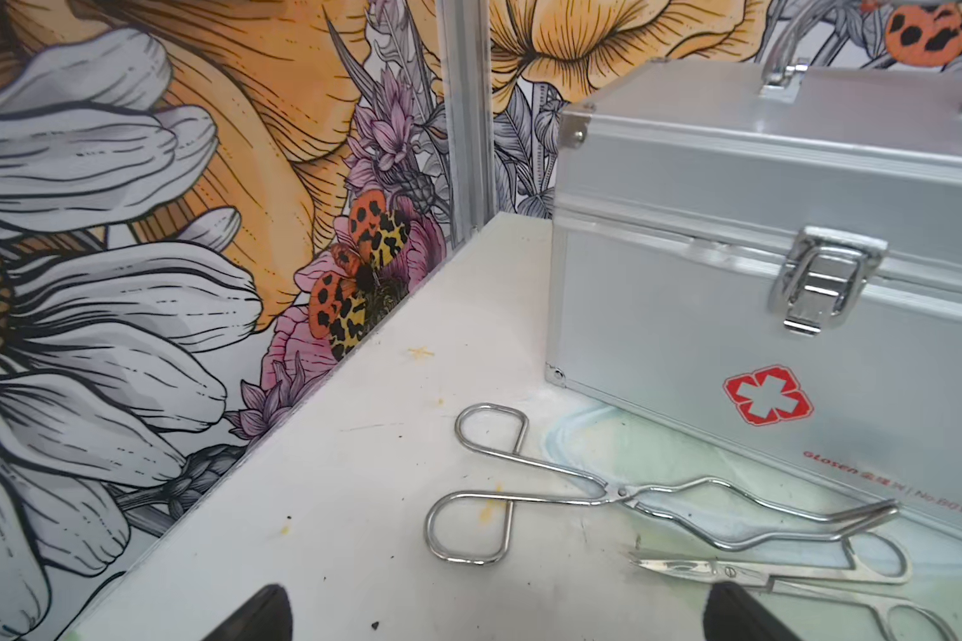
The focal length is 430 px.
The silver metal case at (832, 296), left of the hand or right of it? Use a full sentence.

With the gripper as reference, the silver metal case at (832, 296) sits to the right.

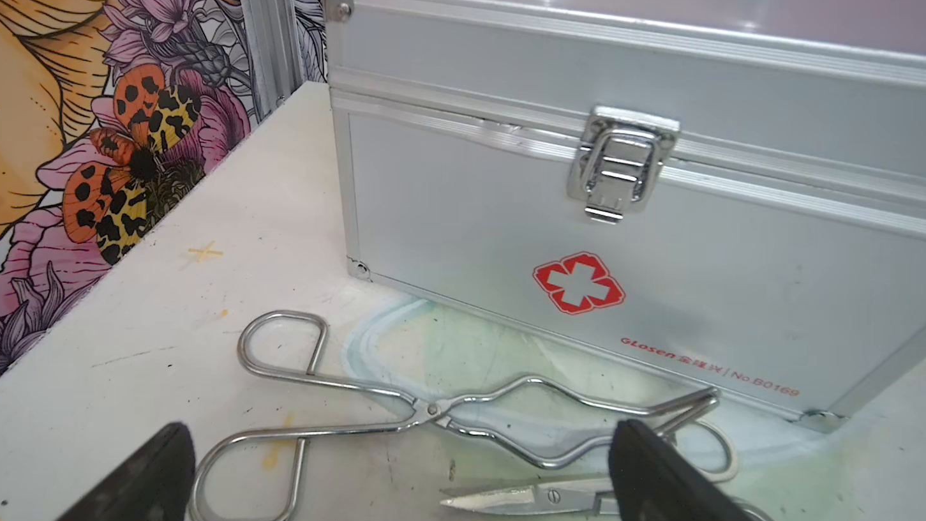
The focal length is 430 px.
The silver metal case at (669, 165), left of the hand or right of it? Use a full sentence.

With the gripper as reference, the silver metal case at (669, 165) sits to the right.

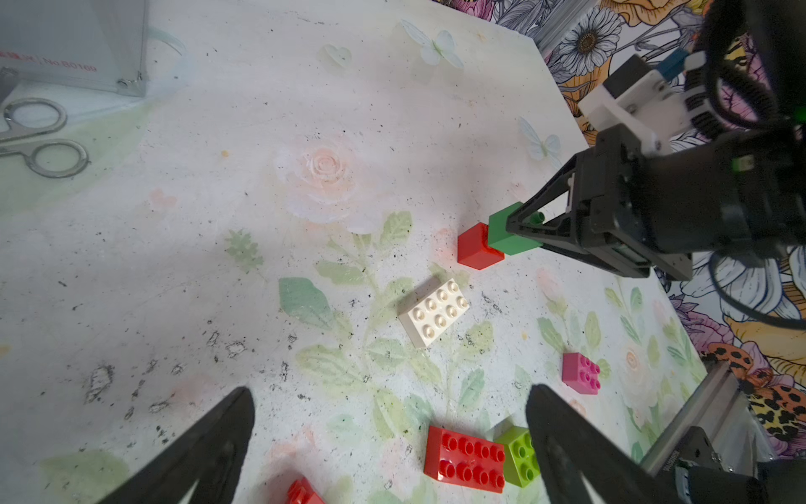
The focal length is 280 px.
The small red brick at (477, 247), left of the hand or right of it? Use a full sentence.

With the gripper as reference, the small red brick at (477, 247) sits to the right.

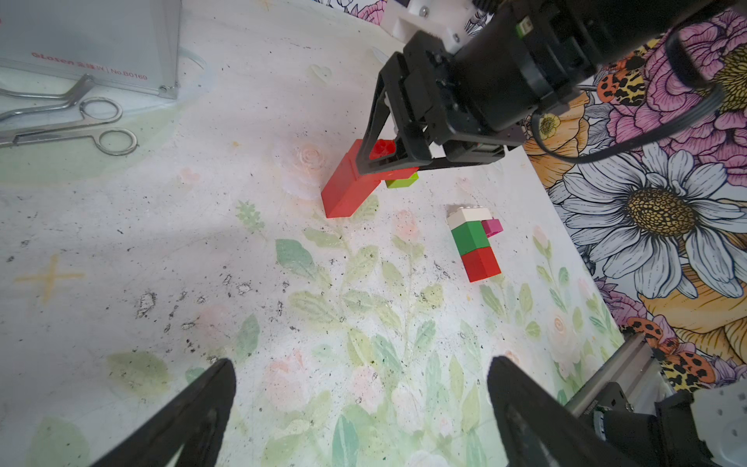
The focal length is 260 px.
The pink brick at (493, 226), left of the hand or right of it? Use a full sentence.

With the gripper as reference, the pink brick at (493, 226) sits to the right.

